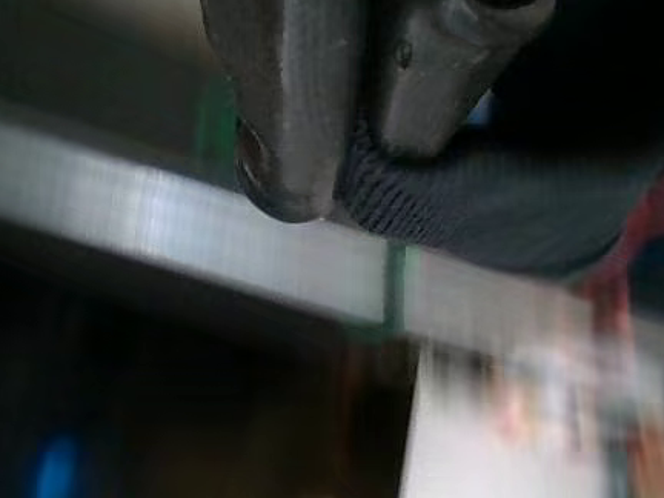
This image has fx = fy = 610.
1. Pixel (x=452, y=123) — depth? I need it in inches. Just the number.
2.8
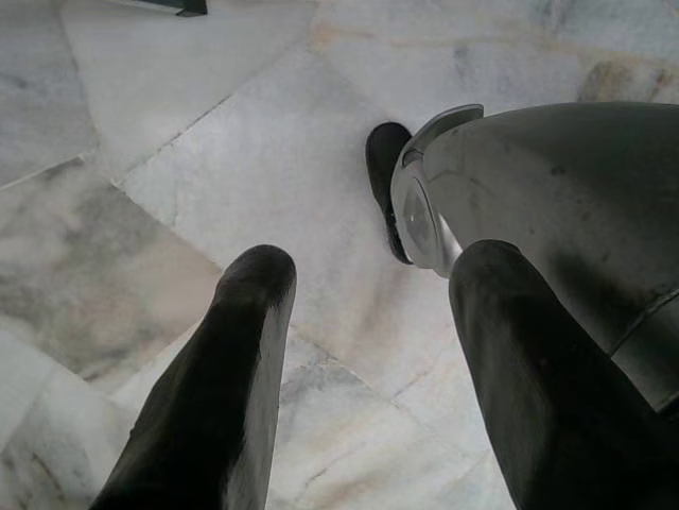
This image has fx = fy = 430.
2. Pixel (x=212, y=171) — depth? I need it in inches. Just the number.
21.8
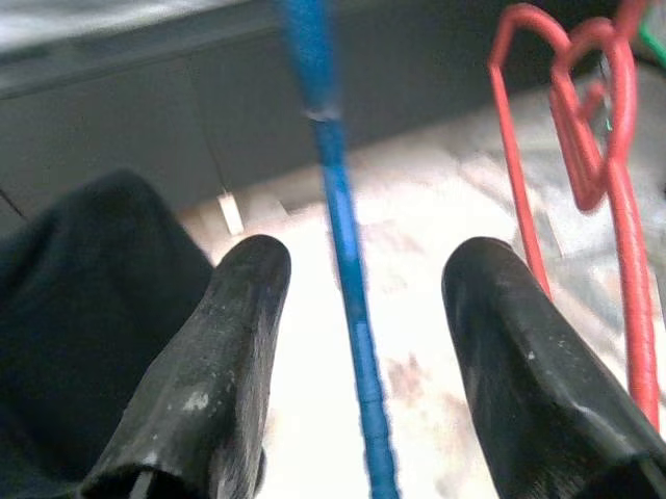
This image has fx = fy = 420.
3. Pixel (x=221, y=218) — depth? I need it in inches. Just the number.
43.6
